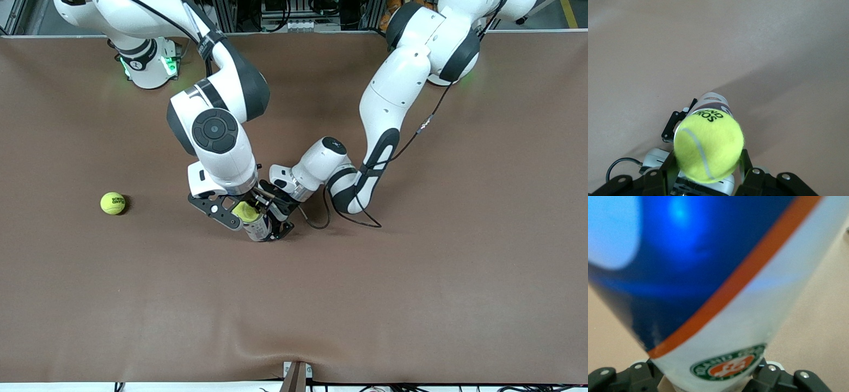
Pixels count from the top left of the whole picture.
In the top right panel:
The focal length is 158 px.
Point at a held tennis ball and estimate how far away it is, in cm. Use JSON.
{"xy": [709, 147], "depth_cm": 13.0}
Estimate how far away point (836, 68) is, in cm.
37.0
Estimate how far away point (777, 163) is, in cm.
39.8
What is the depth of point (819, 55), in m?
0.365
